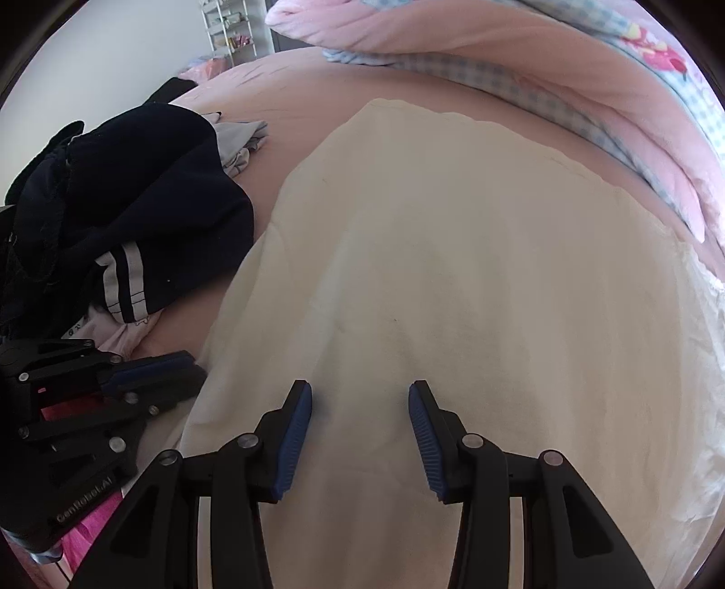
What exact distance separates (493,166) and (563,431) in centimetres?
22.0

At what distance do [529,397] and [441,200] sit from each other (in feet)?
0.472

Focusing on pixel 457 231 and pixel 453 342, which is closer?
pixel 453 342

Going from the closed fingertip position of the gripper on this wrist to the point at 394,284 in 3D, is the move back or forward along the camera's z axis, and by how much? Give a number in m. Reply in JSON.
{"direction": "forward", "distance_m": 0.025}

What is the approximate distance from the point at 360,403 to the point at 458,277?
0.089 m

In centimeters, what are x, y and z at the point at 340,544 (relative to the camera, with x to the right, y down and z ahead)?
(-1.0, 10.5, 9.3)

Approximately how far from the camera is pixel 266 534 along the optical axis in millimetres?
95

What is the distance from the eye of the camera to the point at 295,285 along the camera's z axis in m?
0.156

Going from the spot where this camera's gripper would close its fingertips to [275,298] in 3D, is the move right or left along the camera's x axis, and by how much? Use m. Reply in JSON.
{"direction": "left", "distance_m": 0.050}

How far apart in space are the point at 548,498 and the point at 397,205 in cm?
18.4

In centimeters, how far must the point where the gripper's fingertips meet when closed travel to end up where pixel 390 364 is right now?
1.7

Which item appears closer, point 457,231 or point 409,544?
point 409,544

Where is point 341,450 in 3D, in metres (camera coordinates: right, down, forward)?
(-0.010, 0.063, 0.117)

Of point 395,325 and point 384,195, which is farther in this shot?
point 384,195

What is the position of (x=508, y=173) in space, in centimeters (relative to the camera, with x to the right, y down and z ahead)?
(13.2, -12.5, 20.5)

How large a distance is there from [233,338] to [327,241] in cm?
8.2

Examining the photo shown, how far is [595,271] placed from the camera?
6.14 inches

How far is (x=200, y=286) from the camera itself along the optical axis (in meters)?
0.175

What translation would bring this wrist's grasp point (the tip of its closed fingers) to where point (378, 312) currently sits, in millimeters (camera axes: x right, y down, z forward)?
(7, -36, 18)

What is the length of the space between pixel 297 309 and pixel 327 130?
234 mm

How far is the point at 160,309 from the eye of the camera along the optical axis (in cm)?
16.1

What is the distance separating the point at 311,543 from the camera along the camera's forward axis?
0.307ft

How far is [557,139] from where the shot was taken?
264mm

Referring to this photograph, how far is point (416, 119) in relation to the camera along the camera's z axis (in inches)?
10.09

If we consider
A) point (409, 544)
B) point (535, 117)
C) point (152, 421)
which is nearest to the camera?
point (409, 544)

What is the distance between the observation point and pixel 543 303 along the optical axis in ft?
0.476

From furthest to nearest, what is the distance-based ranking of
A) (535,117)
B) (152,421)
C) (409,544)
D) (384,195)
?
1. (535,117)
2. (384,195)
3. (152,421)
4. (409,544)
